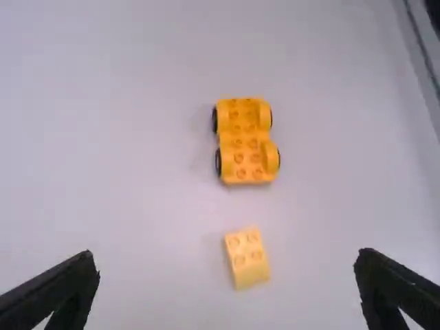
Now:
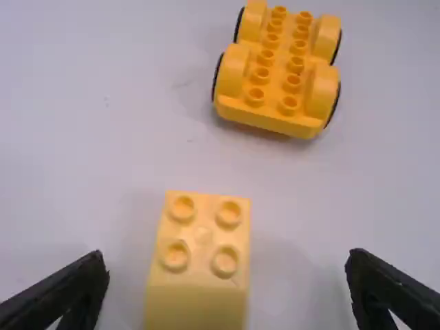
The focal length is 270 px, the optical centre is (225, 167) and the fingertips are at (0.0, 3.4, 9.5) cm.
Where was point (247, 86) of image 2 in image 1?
[237, 168]
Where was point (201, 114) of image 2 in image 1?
[210, 179]
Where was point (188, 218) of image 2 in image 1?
[237, 244]
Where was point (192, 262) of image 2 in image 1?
[246, 259]
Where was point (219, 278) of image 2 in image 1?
[257, 261]
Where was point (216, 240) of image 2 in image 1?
[251, 248]
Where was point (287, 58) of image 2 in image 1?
[248, 140]
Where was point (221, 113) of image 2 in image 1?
[226, 183]
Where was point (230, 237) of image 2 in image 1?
[256, 245]
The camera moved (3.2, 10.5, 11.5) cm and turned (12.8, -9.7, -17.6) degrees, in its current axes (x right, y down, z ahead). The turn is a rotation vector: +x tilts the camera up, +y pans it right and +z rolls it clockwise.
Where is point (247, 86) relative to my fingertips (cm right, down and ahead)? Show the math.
Match in image 1: (237, 168)
Lens distortion: small
Corrected for the turn = (237, 168) rotated by (-12.8, 9.7, 17.6) degrees = (274, 240)
Parallax in y = 240 − 86 = 154 px
Pixels from centre = 240 − 167 = 73 px
Depth = (focal length × move down − pixels from centre × move ahead) ÷ parallax = (270 × 10.5 − 73 × 11.5) ÷ 154 = (2835 − 839.5) ÷ 154 = 1995.5 ÷ 154 = 13.0 cm
Right of the camera = (x − centre x) × depth ÷ focal length = (247 − 225) × 13.0 ÷ 270 = 1.1 cm
Down from the camera = (y − centre y) × depth ÷ focal length = (86 − 167) × 13.0 ÷ 270 = -3.9 cm
From the fingertips = (right, down, depth) − fingertips = (1.1, -3.9, 13.0) − (0.0, 3.4, 9.5) = (1.1, -7.3, 3.5) cm
If I closed now, would that point be between the fingertips? no
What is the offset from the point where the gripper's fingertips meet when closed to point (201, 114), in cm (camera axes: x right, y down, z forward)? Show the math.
Match in image 1: (210, 179)
Lens distortion: small
Corrected for the turn = (210, 179) rotated by (-12.8, 9.7, 17.6) degrees = (243, 242)
Parallax in y = 242 − 114 = 128 px
Pixels from centre = 242 − 167 = 75 px
Depth = (focal length × move down − pixels from centre × move ahead) ÷ parallax = (270 × 10.5 − 75 × 11.5) ÷ 128 = (2835 − 862.5) ÷ 128 = 1972.5 ÷ 128 = 15.4 cm
Right of the camera = (x − centre x) × depth ÷ focal length = (201 − 225) × 15.4 ÷ 270 = -1.4 cm
Down from the camera = (y − centre y) × depth ÷ focal length = (114 − 167) × 15.4 ÷ 270 = -3.0 cm
From the fingertips = (right, down, depth) − fingertips = (-1.4, -3.0, 15.4) − (0.0, 3.4, 9.5) = (-1.4, -6.4, 5.9) cm
If I closed now, would that point be between the fingertips? no
